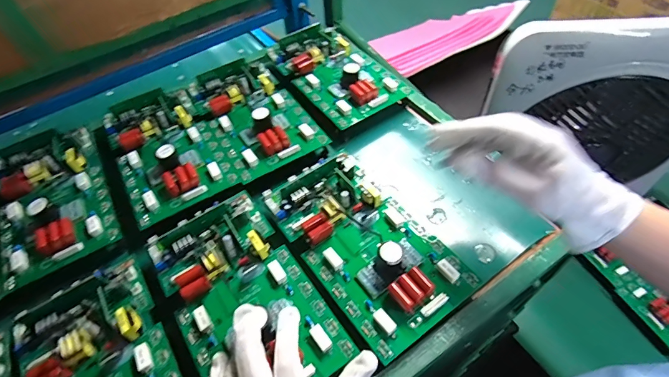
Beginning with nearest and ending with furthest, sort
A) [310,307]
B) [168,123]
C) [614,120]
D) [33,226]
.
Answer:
[310,307]
[33,226]
[168,123]
[614,120]

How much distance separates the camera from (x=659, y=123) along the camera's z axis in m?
0.634

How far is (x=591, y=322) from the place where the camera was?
0.722 metres

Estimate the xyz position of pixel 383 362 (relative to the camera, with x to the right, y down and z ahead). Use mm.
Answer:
(43, 153, 339)

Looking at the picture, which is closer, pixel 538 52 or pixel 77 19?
pixel 77 19

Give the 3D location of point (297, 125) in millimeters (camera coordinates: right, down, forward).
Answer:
(-51, -85, 526)

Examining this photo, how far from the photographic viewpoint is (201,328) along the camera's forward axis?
35.6 centimetres

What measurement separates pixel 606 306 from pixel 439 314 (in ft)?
1.844

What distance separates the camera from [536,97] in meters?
0.612

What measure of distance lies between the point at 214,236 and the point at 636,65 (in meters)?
0.630

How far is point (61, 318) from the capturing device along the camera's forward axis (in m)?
0.370

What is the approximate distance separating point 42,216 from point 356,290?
368 mm

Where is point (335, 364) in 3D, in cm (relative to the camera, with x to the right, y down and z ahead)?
(0.1, 15.5, 33.9)

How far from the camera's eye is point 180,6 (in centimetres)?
53.0

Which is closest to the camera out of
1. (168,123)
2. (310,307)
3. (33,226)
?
(310,307)

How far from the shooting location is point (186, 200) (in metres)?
0.460

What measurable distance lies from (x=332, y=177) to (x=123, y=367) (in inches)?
11.06

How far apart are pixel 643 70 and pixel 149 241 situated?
0.705 metres

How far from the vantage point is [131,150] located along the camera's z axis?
509 mm

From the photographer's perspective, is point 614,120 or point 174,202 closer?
point 174,202

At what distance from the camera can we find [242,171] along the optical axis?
48.0 centimetres

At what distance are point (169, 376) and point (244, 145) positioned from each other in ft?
0.909

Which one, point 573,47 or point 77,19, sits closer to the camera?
point 77,19
